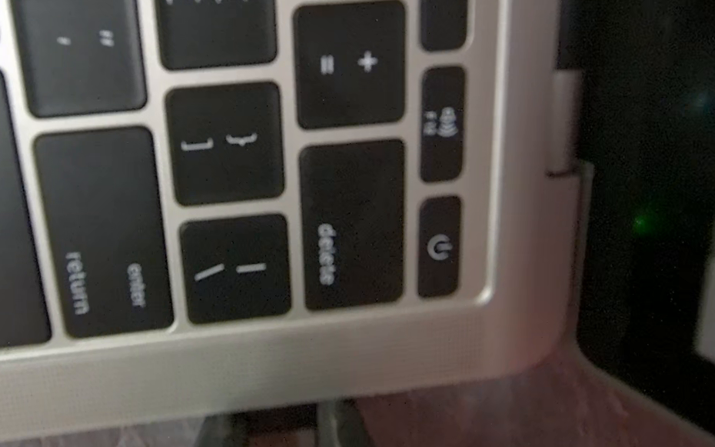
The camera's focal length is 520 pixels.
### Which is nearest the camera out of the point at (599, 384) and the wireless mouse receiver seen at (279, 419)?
wireless mouse receiver seen at (279, 419)

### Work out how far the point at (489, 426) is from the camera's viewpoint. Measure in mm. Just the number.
118

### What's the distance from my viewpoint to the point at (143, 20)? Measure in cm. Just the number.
6.3

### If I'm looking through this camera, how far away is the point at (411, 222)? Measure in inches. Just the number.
3.4

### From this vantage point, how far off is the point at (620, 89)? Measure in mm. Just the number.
81

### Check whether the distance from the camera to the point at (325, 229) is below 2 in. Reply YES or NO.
NO.

